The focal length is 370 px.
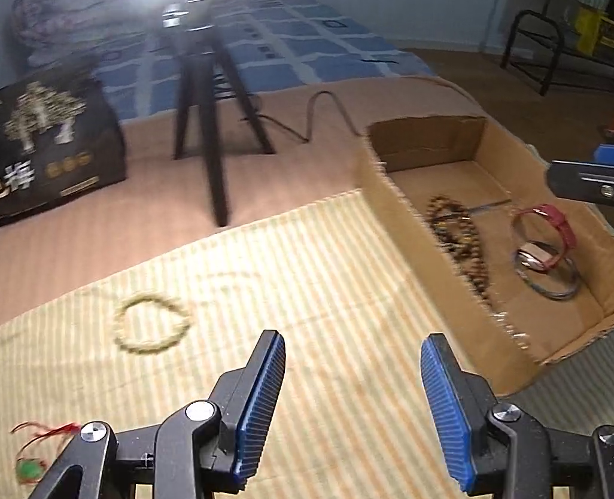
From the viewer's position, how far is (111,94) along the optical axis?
539 millimetres

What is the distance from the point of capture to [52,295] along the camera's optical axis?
0.881 feet

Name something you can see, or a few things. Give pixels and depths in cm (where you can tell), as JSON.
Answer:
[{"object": "red watch", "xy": [547, 224]}, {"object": "cream bead bracelet", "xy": [152, 322]}, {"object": "striped cloth", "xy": [325, 469], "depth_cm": 19.3}, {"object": "red cord", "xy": [32, 460]}]

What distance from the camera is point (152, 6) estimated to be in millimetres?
771

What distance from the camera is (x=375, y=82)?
535mm

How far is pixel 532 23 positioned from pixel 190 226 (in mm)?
2138

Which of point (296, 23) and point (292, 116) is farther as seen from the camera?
point (296, 23)

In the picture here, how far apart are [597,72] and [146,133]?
2.90m

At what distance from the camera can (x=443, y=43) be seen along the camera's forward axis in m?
1.64

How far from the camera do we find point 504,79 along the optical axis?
57.37 inches

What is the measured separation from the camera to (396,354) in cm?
24.3

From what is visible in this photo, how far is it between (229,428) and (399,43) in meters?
1.91

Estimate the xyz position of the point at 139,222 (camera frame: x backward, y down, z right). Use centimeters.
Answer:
(-32.8, -2.5, -16.1)

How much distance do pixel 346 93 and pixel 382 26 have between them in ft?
4.37

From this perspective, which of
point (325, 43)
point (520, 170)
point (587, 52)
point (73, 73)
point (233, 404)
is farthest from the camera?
point (587, 52)

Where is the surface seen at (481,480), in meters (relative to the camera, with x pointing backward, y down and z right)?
(-0.058, 0.048, 0.034)

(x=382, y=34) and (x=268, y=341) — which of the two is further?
(x=382, y=34)

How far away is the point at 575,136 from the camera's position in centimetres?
115.0
